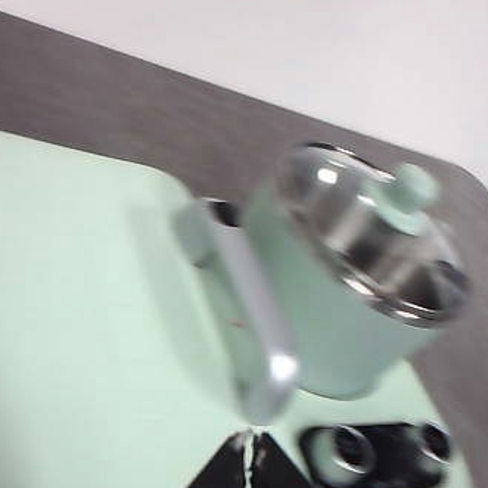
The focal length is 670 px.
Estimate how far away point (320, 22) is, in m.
0.81
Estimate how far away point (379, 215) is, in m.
0.42
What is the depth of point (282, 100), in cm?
88.1
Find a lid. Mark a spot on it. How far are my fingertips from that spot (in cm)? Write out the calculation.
Where the fingertips would meet: pixel (253, 456), depth ≈ 12.3 cm
Lid: pixel (360, 217), depth ≈ 43.4 cm
Ahead = object depth - fingertip depth = 43.4 - 12.3 = 31.1 cm
Right of the fingertips ≈ 7.2 cm
Down from the fingertips ≈ -8.0 cm
Total distance = sqrt(ahead^2 + right^2 + down^2) = sqrt(31.1^2 + 7.2^2 + (-8.0)^2) = 32.9 cm
